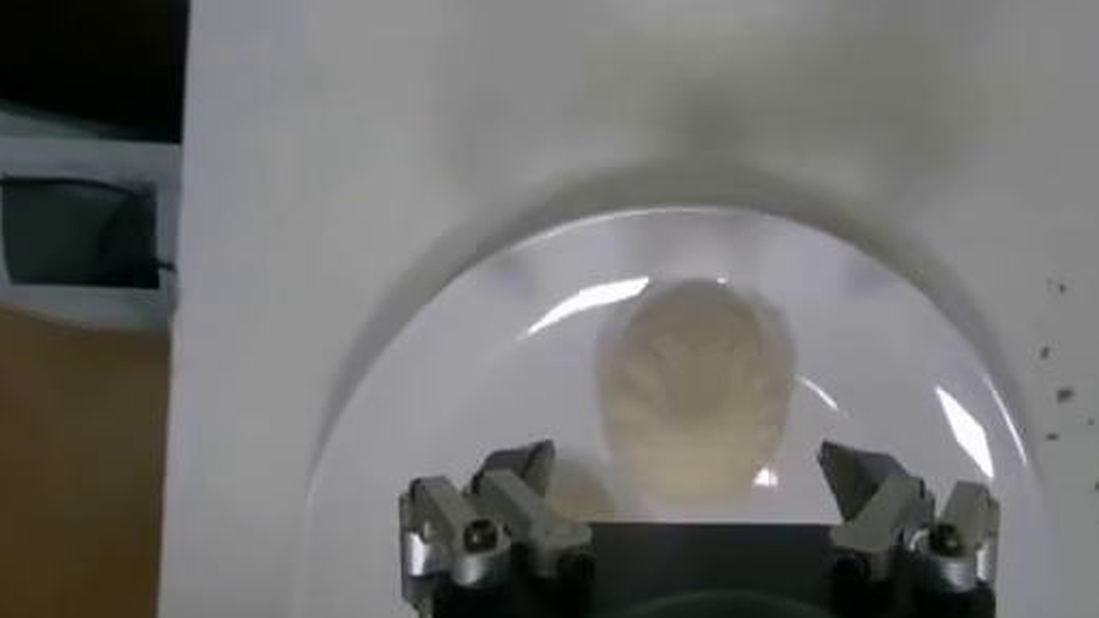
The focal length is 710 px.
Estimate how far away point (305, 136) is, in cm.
30.6
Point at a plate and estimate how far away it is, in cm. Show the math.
Location: (479, 385)
Endpoints: (327, 442), (1023, 444)
Span in the image = sqrt((1023 - 327)^2 + (444 - 442)^2) = 696 px
Actual span: about 29.7 cm
Depth = focal length * actual span / span in the image = 710 * 29.7 / 696 = 30.3 cm
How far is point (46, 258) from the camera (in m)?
0.800
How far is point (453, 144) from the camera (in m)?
0.309
